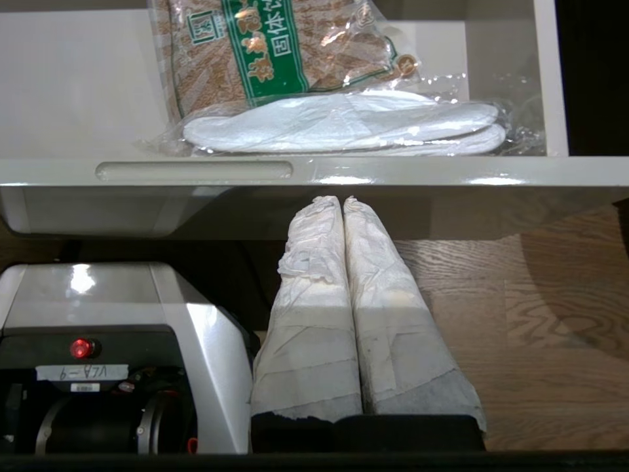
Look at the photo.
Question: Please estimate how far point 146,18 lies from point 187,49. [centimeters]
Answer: approx. 14.3cm

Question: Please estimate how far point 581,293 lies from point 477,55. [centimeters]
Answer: approx. 59.5cm

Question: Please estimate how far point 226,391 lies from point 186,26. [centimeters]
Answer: approx. 44.6cm

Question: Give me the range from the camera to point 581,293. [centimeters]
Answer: approx. 83.0cm

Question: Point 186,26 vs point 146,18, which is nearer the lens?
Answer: point 186,26

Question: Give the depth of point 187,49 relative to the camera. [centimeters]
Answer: approx. 41.8cm

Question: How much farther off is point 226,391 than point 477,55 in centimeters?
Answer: approx. 11.2cm

